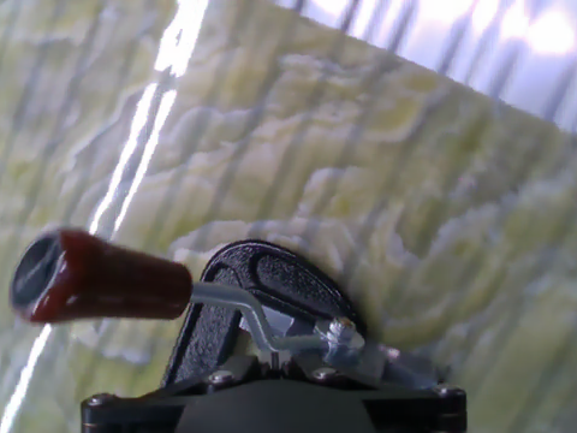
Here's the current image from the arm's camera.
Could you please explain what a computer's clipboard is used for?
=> A clipboard temporarily holds copied or cut content so that it can be pasted somewhere else.
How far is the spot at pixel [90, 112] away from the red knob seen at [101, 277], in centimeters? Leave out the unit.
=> 28.0
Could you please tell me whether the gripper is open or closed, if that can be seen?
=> It can't be clearly seen.
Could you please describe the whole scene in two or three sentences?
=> A bent metal crank with a dark red handle is attached near a black, textured part with a rounded outline. Behind it is a mottled yellow-green and white surface crossed by faint stripes and bright streaks of reflected light. Dark parts with screws, likely belonging to the gripper, sit along the bottom edge.
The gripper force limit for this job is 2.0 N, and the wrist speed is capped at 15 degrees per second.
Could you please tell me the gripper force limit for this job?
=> The gripper force limit for this job is 2.0 N.
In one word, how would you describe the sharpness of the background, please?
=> Blurry
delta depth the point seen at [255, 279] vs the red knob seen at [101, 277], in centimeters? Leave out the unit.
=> 19.9
